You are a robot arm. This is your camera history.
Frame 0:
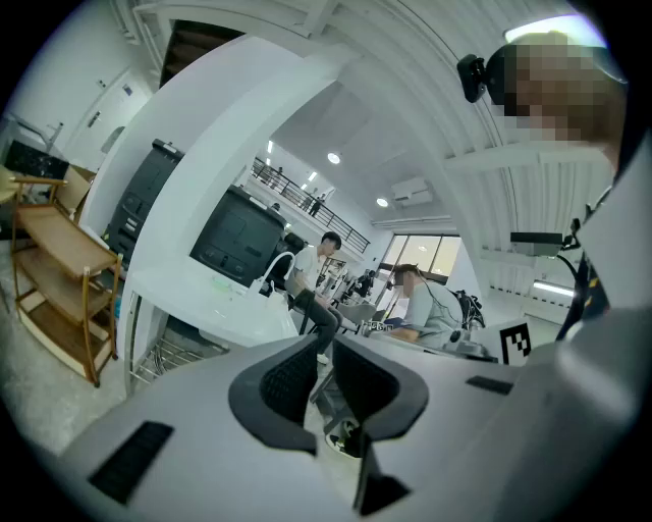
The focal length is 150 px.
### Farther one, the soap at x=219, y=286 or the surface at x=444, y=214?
The surface at x=444, y=214.

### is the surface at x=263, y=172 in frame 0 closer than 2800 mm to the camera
No.

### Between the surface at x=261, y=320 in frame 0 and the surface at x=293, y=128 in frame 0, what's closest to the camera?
The surface at x=261, y=320 in frame 0.

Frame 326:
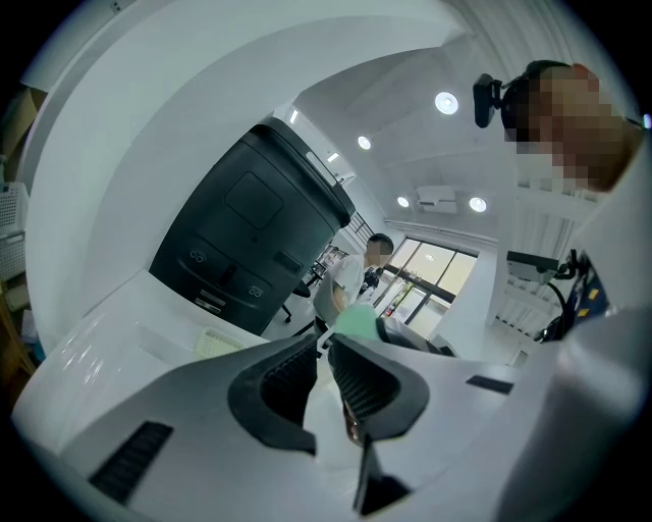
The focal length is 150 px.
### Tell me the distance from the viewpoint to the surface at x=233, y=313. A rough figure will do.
~511 mm.

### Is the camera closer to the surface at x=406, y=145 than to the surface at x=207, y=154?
No.

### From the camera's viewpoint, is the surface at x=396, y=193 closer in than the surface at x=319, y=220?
No.

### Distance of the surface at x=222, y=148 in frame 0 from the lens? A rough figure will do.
~555 mm.

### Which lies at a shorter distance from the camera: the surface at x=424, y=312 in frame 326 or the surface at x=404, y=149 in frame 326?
The surface at x=404, y=149 in frame 326.

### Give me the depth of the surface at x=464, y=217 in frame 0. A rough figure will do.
~1522 mm.

